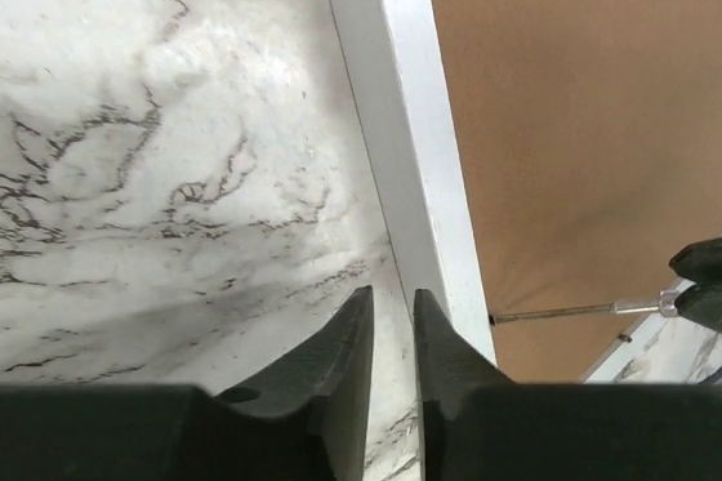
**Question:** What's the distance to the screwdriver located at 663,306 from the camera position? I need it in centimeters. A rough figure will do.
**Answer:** 17 centimeters

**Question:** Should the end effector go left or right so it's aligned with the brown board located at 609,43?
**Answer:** Right

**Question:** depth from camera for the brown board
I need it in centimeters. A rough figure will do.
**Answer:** 22 centimeters

